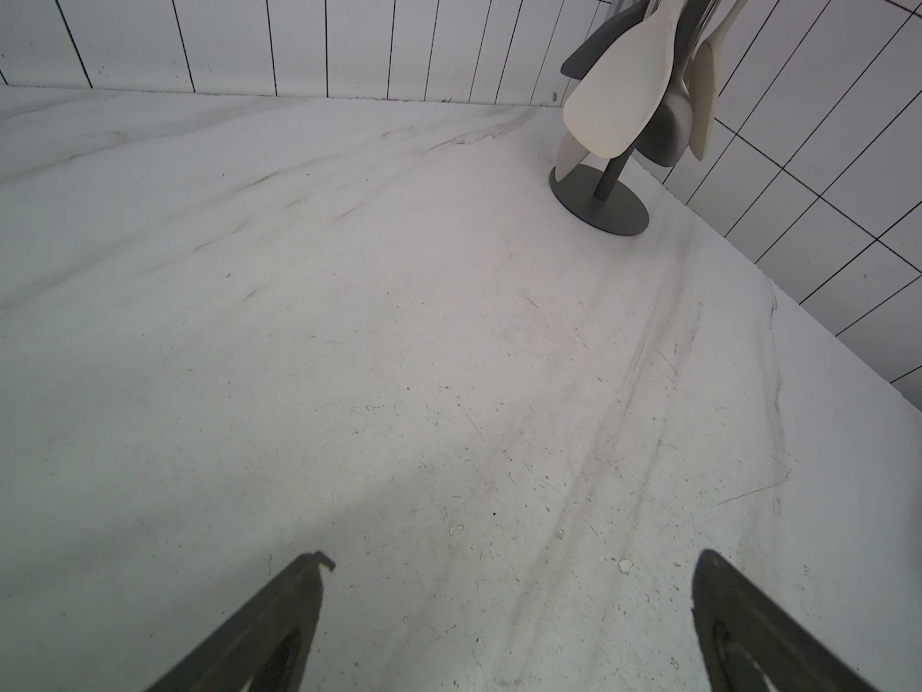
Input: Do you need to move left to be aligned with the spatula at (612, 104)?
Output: no
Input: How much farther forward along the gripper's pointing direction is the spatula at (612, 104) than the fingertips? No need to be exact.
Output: About 15 in, forward only.
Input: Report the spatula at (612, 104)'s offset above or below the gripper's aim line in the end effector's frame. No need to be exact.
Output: Around 5 in up, I think.
